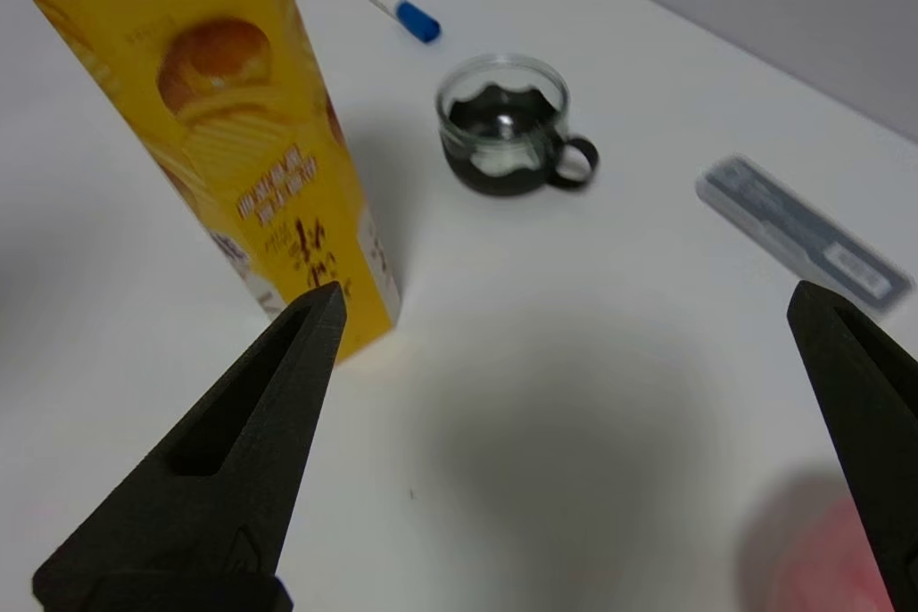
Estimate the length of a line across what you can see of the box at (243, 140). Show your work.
Real size ~ 5.8 cm
Edges: (177, 190), (322, 83)
Apparent size = sqrt((322 - 177)**2 + (190 - 83)**2) = 180 px
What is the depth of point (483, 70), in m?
0.352
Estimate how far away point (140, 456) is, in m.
0.276
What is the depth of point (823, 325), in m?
0.105
